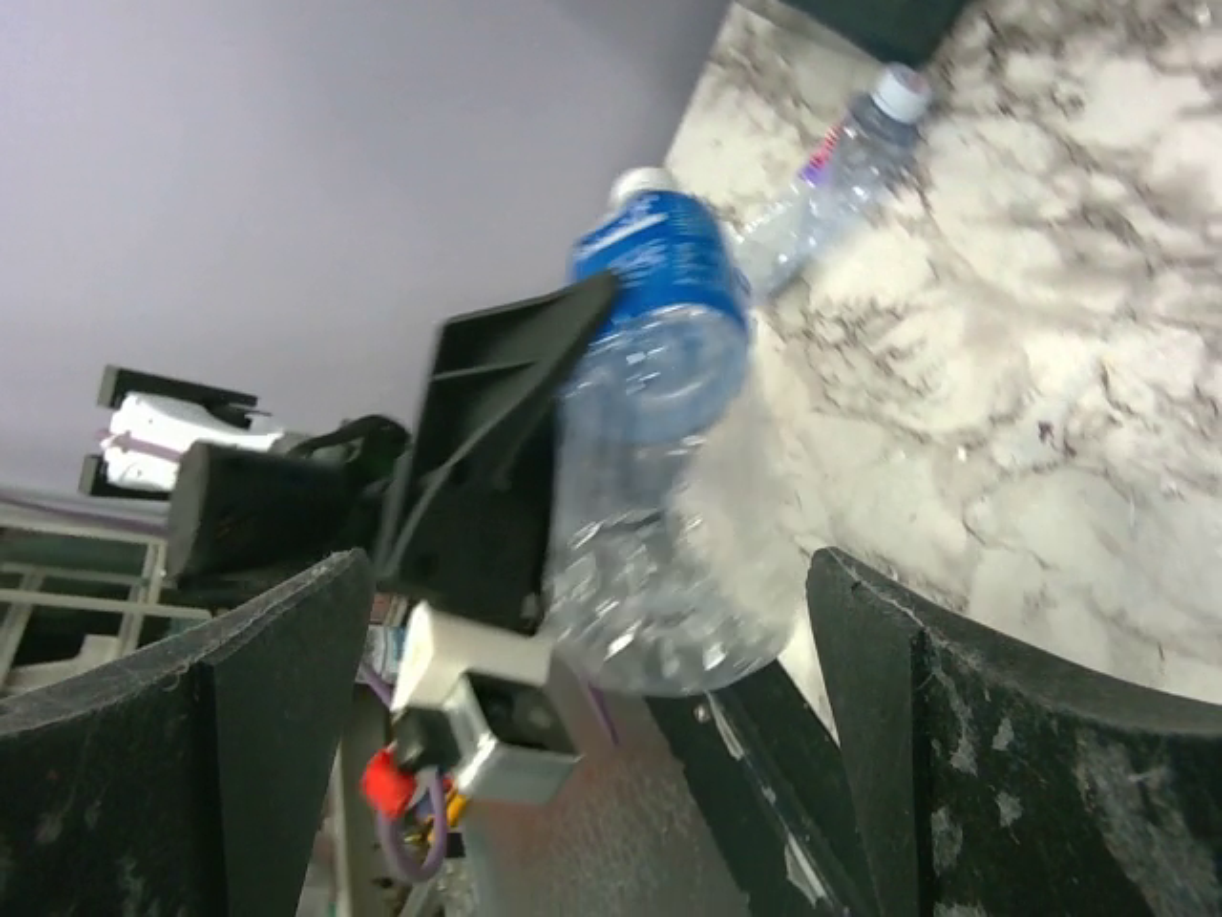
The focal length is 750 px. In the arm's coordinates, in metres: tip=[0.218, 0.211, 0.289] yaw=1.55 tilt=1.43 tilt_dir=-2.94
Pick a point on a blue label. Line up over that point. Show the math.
Blue label: pixel (663, 243)
Spot straight below the gripper: right of the picture
Offset right in the picture: about -0.021 m
Offset up in the picture: about 0.116 m
Picture right, in the arm's axes = (cos(yaw), sin(yaw)) = (cos(1.55), sin(1.55)) = (0.021, 1.000)
Picture up, in the arm's axes = (-sin(yaw), cos(yaw)) = (-1.000, 0.021)
Move = offset right * picture right + offset up * picture up = -0.021 * (0.021, 1.000) + 0.116 * (-1.000, 0.021) = (-0.116, -0.019) m
Target = tip + move = (0.218, 0.211) + (-0.116, -0.019) = (0.102, 0.192) m
Length of the move = sqrt((-0.116)^2 + (-0.019)^2) = 0.118 m
Lined up before moving (within 0.02 m)? 0.118 >= 0.02, so no
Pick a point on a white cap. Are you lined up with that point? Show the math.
White cap: pixel (902, 94)
Spot straight below the gripper: right of the picture
Offset right in the picture: about -0.043 m
Offset up in the picture: about 0.335 m
Picture right, in the arm's axes = (cos(yaw), sin(yaw)) = (cos(1.55), sin(1.55)) = (0.021, 1.000)
Picture up, in the arm's axes = (-sin(yaw), cos(yaw)) = (-1.000, 0.021)
Move = offset right * picture right + offset up * picture up = -0.043 * (0.021, 1.000) + 0.335 * (-1.000, 0.021) = (-0.336, -0.036) m
Target = tip + move = (0.218, 0.211) + (-0.336, -0.036) = (-0.118, 0.175) m
Length of the move = sqrt((-0.336)^2 + (-0.036)^2) = 0.338 m
Lined up (within 0.02 m)? 0.338 >= 0.02, so no
